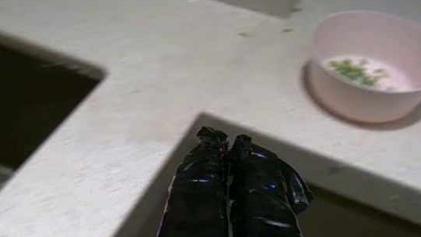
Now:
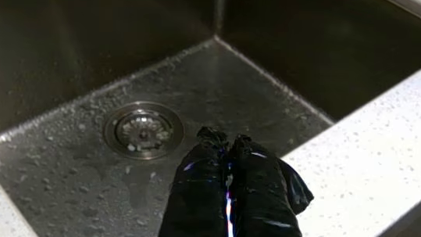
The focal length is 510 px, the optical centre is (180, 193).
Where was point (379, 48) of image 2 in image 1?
[39, 101]
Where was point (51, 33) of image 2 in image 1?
out of view
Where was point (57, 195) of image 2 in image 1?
out of view
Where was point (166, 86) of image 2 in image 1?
out of view
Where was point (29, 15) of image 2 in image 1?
out of view
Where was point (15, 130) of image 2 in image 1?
out of view
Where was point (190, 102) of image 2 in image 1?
out of view
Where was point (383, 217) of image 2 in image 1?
out of view
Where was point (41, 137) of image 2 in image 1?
out of view
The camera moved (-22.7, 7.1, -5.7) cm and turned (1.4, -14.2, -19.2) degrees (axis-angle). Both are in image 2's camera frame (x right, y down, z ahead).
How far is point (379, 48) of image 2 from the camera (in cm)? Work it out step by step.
Match in image 1: (39, 101)
Lens distortion: small
Without the rotation = (39, 101) rotated by (-1.4, 14.2, 19.2) degrees = (201, 97)
Disparity in x = 201 - 379 = -178 px
Pixels from centre = 201 - 180 = 21 px
Depth = (focal length × move right - pixels from centre × move ahead) / disparity = (510 × (-22.7) - 21 × (-5.7)) / (-178) = (-11577 - (-119.7)) / (-178) = -11457.3 / (-178) = 64.4 cm
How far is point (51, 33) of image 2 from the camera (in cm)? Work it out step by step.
Match in image 1: out of view, so can't triangulate
Estimated depth ≈ 63.0 cm
